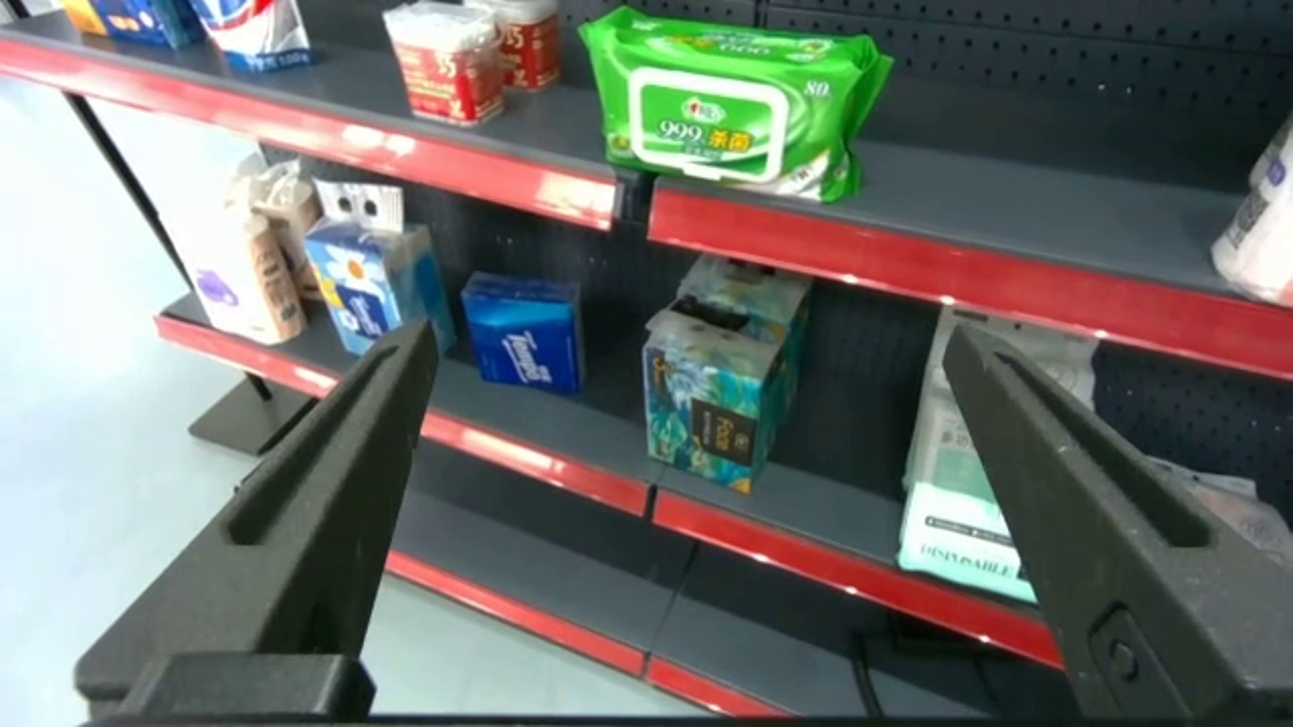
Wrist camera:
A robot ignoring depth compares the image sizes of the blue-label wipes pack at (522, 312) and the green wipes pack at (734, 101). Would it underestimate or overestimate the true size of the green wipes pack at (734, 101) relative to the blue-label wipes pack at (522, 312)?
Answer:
Overestimate
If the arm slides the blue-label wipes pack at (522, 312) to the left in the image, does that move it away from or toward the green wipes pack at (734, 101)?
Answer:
Away from
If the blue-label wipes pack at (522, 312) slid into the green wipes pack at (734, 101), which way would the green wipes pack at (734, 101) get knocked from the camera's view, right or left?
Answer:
Right
